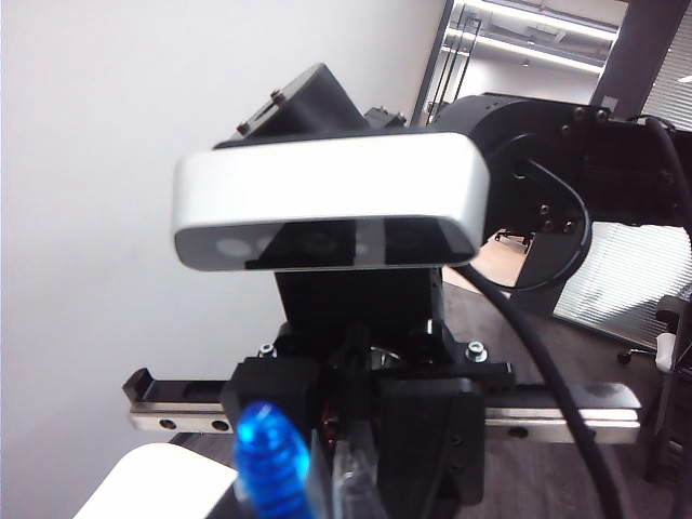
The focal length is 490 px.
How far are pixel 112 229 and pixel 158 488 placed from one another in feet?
1.567

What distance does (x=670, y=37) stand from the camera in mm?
2410

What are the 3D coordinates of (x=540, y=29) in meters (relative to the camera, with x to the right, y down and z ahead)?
(1.121, -1.403, 2.994)

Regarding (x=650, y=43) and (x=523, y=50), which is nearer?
(x=650, y=43)

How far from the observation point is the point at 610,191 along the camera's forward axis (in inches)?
8.92

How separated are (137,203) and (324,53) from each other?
0.734 m

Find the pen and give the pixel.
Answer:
(269, 461)

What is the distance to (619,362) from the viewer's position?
2.720m

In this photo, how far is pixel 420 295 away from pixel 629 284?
119.11 inches

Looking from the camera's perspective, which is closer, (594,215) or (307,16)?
(594,215)

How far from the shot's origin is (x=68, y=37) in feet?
2.160

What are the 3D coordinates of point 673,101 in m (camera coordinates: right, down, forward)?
(1.577, -0.793, 2.442)

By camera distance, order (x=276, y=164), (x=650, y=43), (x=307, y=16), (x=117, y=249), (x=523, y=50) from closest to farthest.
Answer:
(x=276, y=164) → (x=117, y=249) → (x=307, y=16) → (x=650, y=43) → (x=523, y=50)

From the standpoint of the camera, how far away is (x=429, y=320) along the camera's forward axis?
0.561 feet

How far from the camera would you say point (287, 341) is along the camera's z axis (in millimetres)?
180

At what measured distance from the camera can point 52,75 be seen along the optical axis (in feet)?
2.152

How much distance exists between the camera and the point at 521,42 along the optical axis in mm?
3049

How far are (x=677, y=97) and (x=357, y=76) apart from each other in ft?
5.816
